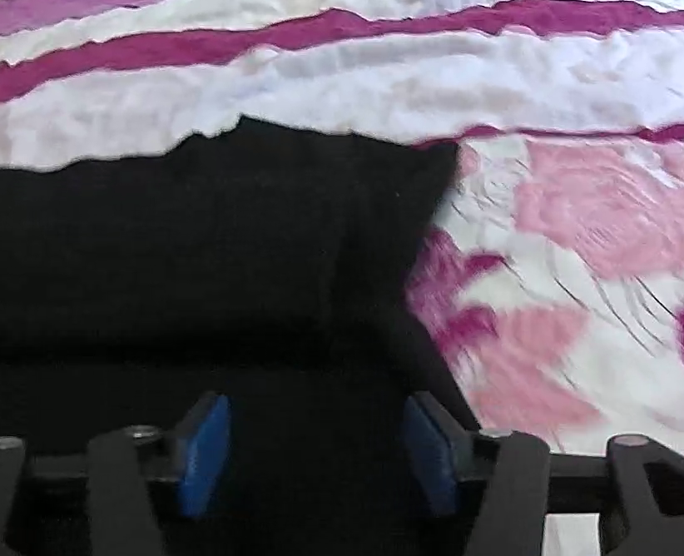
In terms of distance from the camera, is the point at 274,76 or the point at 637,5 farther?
the point at 637,5

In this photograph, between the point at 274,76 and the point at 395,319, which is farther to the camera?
the point at 274,76

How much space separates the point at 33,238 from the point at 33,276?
0.035 meters

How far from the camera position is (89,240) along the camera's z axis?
284 millimetres

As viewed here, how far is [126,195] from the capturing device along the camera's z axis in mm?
330

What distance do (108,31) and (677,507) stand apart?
0.801 meters

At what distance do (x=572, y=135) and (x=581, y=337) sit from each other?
6.86 inches

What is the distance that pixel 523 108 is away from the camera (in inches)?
14.78

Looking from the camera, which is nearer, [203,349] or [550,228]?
[203,349]

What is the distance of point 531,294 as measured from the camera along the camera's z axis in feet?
0.803

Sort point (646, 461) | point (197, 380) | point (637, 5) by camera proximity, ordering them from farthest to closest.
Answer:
point (637, 5), point (197, 380), point (646, 461)

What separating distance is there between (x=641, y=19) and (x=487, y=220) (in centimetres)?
48.0

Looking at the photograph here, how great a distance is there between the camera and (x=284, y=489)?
17.6 cm

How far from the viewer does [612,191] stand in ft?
0.993

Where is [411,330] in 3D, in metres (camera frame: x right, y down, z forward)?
(0.024, 0.019, 0.217)

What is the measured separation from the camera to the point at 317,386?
209 mm

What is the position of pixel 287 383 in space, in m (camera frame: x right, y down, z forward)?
(-0.019, 0.036, 0.211)

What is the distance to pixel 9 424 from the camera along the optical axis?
198 mm

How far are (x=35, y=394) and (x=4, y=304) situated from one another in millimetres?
61

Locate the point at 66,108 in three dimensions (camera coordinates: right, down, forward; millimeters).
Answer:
(-219, -134, 447)

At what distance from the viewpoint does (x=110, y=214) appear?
0.312 m

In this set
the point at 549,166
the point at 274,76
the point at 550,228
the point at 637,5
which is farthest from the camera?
the point at 637,5

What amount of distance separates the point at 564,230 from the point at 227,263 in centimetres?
15.4
